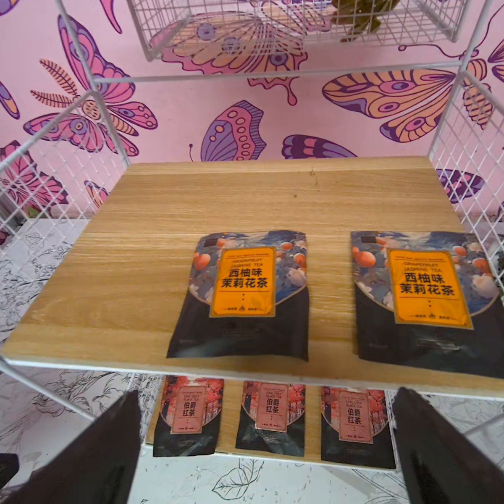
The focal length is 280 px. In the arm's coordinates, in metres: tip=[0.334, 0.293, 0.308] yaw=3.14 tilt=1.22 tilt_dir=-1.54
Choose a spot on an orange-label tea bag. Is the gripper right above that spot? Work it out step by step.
Orange-label tea bag: at (426, 291)
Going straight down, the gripper lands at: (276, 440)
Gap right in the image ≈ 0.089 m
Gap up in the image ≈ 0.068 m
Image right, in the arm's axes = (cos(yaw), sin(yaw)) = (cos(3.14), sin(3.14)) = (-1.000, 0.002)
Image up, in the arm's axes = (-sin(yaw), cos(yaw)) = (-0.002, -1.000)
Move = gap right × image right + gap up × image up = 0.089 × (-1.000, 0.002) + 0.068 × (-0.002, -1.000) = (-0.089, -0.068) m
Goal = tip + move = (0.334, 0.293) + (-0.089, -0.068) = (0.245, 0.225) m
Distance to move = √((-0.089)² + (-0.068)²) = 0.112 m
Lined up (within 0.02 m)? 0.112 ≥ 0.02, so no
